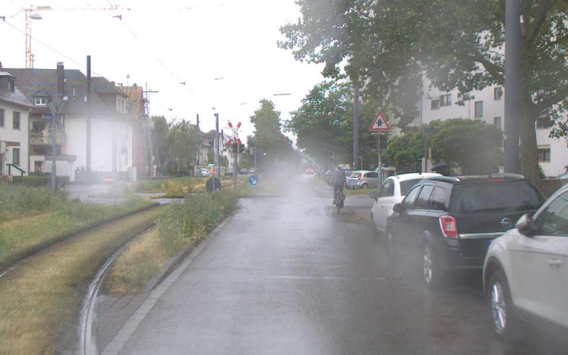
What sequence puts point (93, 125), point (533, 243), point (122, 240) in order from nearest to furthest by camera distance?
point (533, 243), point (122, 240), point (93, 125)

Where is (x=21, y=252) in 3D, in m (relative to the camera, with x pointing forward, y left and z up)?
(12.13, 4.63, -1.27)

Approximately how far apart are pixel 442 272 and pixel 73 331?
5.06 meters

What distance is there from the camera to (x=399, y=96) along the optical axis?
2836cm

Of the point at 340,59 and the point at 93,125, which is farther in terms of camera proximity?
the point at 93,125

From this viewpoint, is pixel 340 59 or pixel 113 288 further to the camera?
pixel 340 59

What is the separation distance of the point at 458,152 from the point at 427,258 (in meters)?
39.3

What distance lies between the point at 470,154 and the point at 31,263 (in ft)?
132

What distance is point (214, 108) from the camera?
47895mm

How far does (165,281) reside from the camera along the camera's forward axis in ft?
30.8

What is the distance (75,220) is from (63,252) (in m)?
6.33

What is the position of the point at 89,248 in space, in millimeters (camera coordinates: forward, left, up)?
(12569, 3571, -1242)

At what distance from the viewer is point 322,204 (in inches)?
1019

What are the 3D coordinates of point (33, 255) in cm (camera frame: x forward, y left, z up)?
(1248, 455, -135)

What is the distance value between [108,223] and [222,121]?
69.9ft

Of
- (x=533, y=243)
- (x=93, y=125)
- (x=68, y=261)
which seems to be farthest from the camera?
(x=93, y=125)

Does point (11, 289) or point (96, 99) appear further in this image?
point (96, 99)

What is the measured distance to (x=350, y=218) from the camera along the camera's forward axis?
2259 centimetres

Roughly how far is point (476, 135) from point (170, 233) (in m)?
38.4

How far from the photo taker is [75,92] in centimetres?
7310

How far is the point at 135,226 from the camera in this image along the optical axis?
686 inches

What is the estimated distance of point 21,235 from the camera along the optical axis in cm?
1370

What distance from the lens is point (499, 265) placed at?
6892 millimetres
